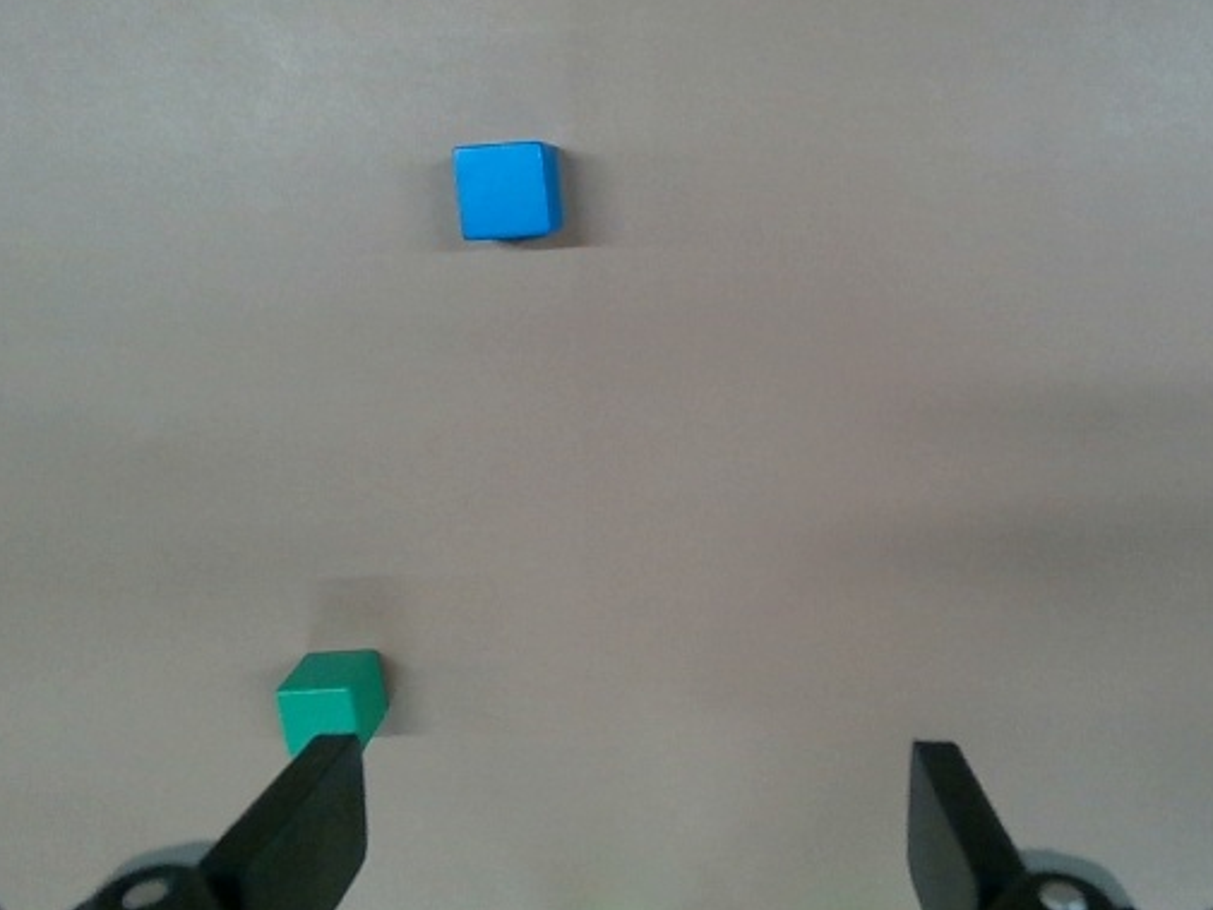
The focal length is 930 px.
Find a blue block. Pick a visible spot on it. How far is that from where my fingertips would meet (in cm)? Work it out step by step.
Where the fingertips would meet: at (646, 764), depth ~ 16.4 cm
Blue block: at (505, 181), depth ~ 50.0 cm
Ahead = object depth - fingertip depth = 50.0 - 16.4 = 33.6 cm
Right of the fingertips ~ -9.8 cm
Down from the fingertips ~ -19.2 cm
Distance = sqrt(ahead**2 + right**2 + down**2) = sqrt(33.6**2 + (-9.8)**2 + (-19.2)**2) = 39.9 cm
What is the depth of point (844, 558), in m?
0.60
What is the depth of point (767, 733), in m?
0.64
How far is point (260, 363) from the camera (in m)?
0.57
